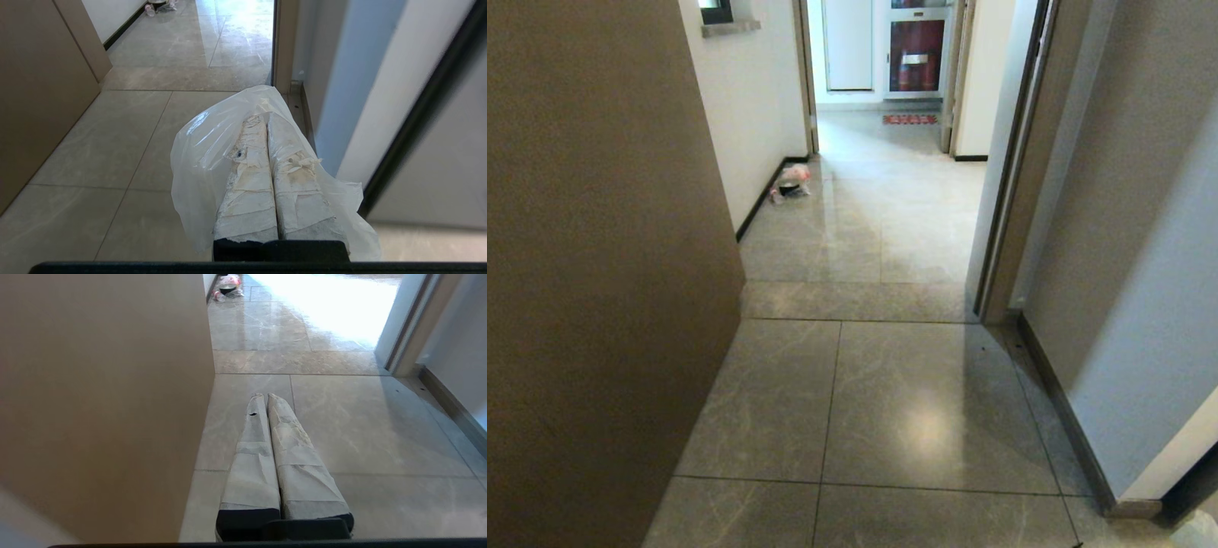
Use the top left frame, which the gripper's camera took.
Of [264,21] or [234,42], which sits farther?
[264,21]

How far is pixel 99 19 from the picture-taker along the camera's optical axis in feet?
5.421

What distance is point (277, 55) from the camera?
3.758 ft

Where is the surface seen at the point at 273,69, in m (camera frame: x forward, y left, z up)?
(1.234, -0.149, 0.349)

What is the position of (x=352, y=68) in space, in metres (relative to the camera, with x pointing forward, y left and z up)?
(0.581, -0.260, 0.167)

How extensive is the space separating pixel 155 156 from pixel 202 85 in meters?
0.518

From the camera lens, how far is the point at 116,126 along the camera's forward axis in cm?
116.4

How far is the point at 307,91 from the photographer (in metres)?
1.125

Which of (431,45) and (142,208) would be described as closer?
(431,45)

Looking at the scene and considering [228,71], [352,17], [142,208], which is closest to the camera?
[352,17]

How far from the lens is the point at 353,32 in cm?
57.8

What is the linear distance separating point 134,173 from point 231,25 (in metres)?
1.448

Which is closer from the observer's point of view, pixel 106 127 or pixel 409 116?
pixel 409 116

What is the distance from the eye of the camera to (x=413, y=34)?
405 mm

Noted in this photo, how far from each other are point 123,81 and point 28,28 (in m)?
0.510

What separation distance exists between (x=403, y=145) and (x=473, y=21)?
0.266m

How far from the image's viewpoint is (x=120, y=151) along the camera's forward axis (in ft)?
3.458

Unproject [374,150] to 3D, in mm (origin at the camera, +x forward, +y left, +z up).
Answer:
(607, -326, -31)

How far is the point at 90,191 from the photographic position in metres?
0.919

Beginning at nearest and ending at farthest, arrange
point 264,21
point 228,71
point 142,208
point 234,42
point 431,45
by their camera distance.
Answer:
point 431,45 → point 142,208 → point 228,71 → point 234,42 → point 264,21

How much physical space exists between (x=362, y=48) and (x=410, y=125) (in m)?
0.196

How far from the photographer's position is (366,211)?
0.752 metres

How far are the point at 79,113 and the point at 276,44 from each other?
3.320 feet
